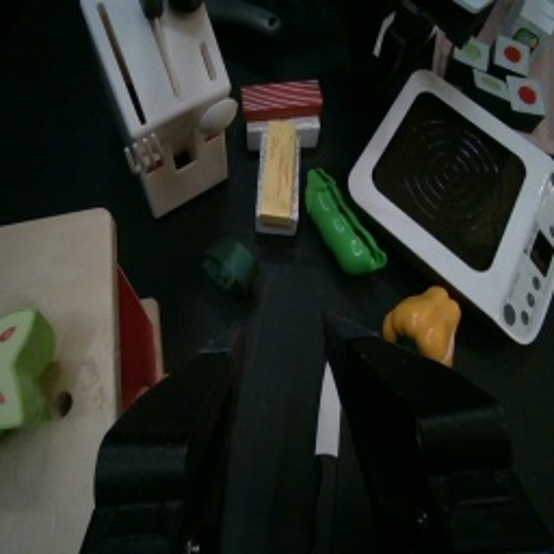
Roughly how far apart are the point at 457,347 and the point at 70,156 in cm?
37.4

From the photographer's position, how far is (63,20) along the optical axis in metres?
0.37

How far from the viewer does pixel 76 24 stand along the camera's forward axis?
37.0 centimetres

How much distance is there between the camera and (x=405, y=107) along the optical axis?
0.33 metres

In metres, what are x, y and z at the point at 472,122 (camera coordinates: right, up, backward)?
(0.191, 0.116, -0.329)

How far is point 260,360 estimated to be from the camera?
0.27 m

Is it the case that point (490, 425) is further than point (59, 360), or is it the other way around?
point (59, 360)

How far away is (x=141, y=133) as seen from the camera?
20.7 centimetres

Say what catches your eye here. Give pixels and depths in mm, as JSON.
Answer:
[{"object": "cleaver handle", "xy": [325, 503], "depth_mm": 238}]

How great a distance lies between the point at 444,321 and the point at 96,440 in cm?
23.0

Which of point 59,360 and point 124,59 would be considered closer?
point 59,360

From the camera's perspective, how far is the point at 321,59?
37.9cm

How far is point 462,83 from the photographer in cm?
37.6

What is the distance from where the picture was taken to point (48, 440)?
139mm

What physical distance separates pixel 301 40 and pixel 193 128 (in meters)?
0.21

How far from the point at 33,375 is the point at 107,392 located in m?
0.03

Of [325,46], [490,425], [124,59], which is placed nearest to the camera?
[490,425]

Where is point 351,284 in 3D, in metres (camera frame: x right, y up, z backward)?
(0.065, -0.003, -0.298)
